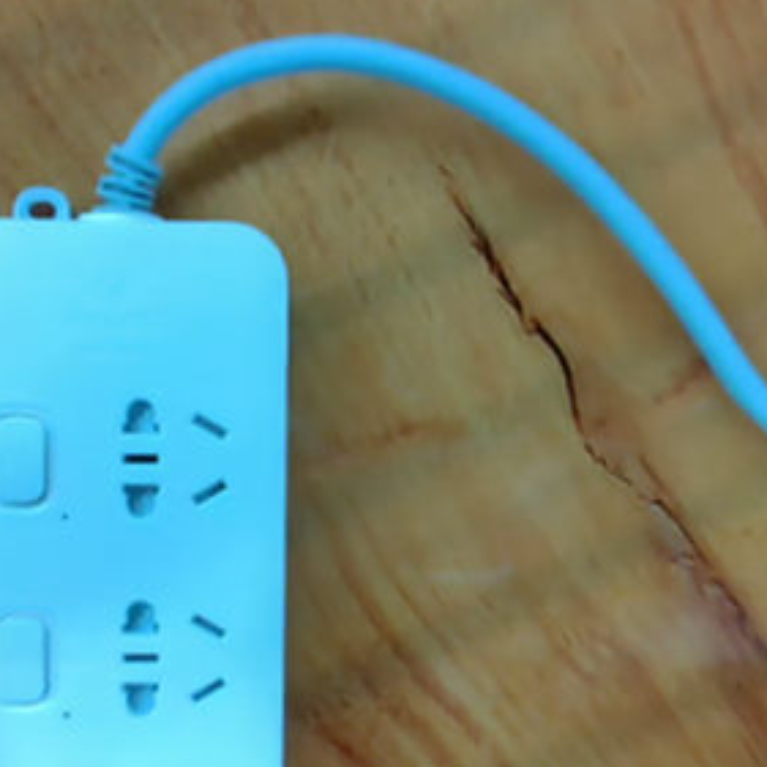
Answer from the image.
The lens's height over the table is 28.4cm.
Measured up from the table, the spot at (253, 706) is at 2.9cm.
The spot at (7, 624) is 3.0cm above the table.
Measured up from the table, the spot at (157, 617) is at 2.9cm.
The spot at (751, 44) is 0.0cm above the table.
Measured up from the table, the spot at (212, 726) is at 2.9cm.
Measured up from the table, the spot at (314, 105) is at 0.0cm.
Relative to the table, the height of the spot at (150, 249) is 3.0cm.
